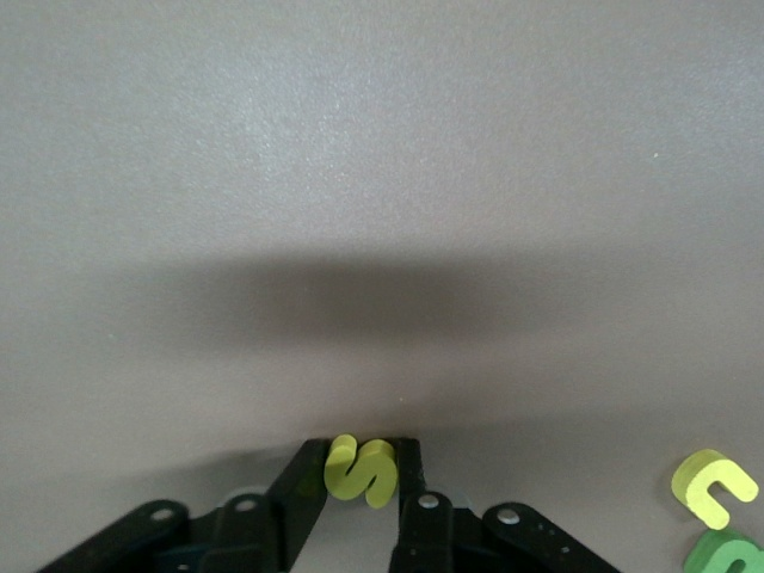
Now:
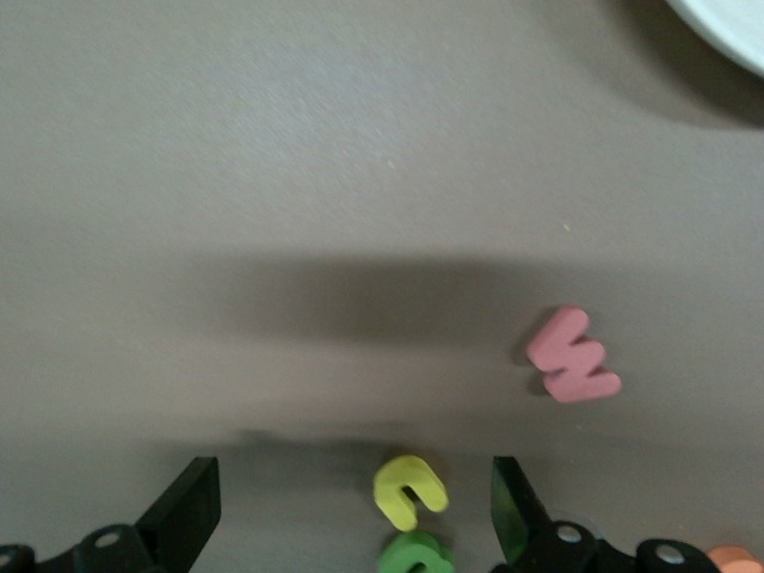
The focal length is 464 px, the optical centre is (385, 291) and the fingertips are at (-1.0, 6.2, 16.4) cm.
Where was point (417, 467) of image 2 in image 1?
[721, 458]
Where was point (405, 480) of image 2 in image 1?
[714, 475]
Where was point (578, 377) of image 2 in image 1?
out of view
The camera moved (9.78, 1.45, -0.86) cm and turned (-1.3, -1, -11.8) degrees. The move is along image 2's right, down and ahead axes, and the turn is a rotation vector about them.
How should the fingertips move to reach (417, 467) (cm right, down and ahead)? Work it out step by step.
Match in image 1: (721, 458)
Lens distortion: small
With the camera's turn undone = (721, 458) rotated by (1.3, 1, 11.8) degrees = (690, 514)
Shift in x = 690 - 417 = 273 px
Pixels from centre = 690 - 385 = 305 px
Depth = (focal length * move right - pixels from centre * move ahead) / shift = (464 * 9.78 - 305 * (-0.86)) / 273 = (4537.92 - (-262.3)) / 273 = 4800.22 / 273 = 17.6 cm
Right of the camera = (x - centre x) * depth / focal length = (417 - 385) * 17.6 / 464 = 1.2 cm
Down from the camera = (y - centre y) * depth / focal length = (467 - 291) * 17.6 / 464 = 6.7 cm
Offset = (right, down, depth) - fingertips = (1.2, 6.7, 17.6) - (-1.0, 6.2, 16.4) = (2.2, 0.5, 1.2) cm
Between the fingers? maybe
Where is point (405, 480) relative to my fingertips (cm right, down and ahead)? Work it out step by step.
Match in image 1: (714, 475)
Lens distortion: small
With the camera's turn undone = (714, 475) rotated by (1.3, 1, 11.8) degrees = (679, 529)
Shift in x = 679 - 405 = 274 px
Pixels from centre = 679 - 385 = 294 px
Depth = (focal length * move right - pixels from centre * move ahead) / shift = (464 * 9.78 - 294 * (-0.86)) / 274 = (4537.92 - (-252.84)) / 274 = 4790.76 / 274 = 17.5 cm
Right of the camera = (x - centre x) * depth / focal length = (405 - 385) * 17.5 / 464 = 0.8 cm
Down from the camera = (y - centre y) * depth / focal length = (480 - 291) * 17.5 / 464 = 7.1 cm
Offset = (right, down, depth) - fingertips = (0.8, 7.1, 17.5) - (-1.0, 6.2, 16.4) = (1.8, 0.9, 1.1) cm
Between the fingers? maybe
